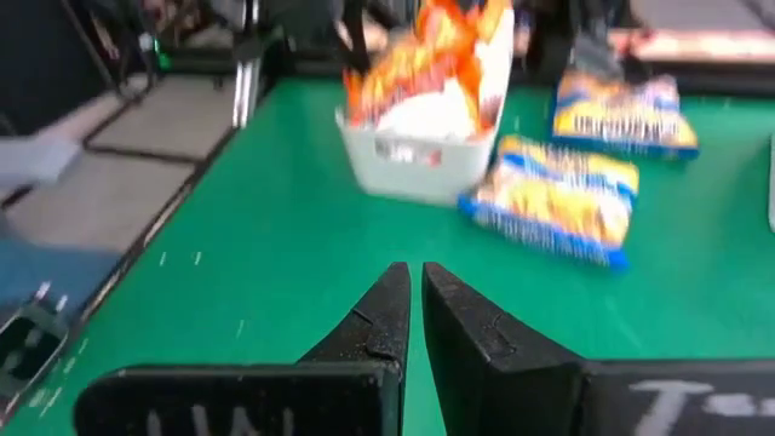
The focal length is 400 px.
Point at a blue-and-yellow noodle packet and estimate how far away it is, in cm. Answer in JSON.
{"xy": [555, 194], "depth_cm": 32.1}
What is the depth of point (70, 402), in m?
0.266
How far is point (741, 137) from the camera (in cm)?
40.1
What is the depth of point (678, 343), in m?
0.263
